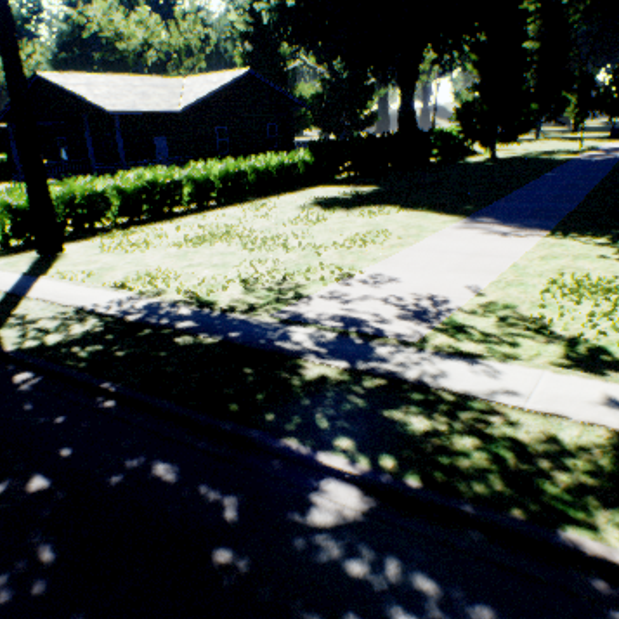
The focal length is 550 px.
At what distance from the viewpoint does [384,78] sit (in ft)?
148

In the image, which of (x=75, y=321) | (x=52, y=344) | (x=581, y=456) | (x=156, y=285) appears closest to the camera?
(x=581, y=456)

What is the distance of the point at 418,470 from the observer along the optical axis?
546cm

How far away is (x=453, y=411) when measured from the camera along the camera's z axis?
654 cm

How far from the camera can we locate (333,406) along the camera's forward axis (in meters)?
6.79

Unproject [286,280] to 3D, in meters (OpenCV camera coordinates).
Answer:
(-0.53, -0.67, 12.83)

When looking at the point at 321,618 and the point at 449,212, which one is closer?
the point at 321,618

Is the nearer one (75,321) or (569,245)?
(75,321)

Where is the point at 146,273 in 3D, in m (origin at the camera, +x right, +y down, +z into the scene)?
(-4.21, -0.93, 14.21)

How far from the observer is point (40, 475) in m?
5.83

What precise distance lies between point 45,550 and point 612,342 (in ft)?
26.4

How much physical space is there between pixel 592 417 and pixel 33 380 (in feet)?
24.9

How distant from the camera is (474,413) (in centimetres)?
648

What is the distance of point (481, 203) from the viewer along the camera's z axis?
73.2 feet

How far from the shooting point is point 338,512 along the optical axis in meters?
5.09

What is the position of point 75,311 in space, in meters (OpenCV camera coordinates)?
(-4.73, 0.04, 11.06)

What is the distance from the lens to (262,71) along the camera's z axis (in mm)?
66974

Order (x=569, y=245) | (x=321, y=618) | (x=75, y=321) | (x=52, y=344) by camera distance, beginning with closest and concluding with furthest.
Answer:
(x=321, y=618) → (x=52, y=344) → (x=75, y=321) → (x=569, y=245)

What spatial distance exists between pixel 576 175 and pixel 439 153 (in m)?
15.2

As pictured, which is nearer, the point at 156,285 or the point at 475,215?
the point at 156,285

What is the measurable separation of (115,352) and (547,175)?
27703 mm

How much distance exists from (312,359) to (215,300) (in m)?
4.08

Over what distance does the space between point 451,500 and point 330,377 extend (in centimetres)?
287
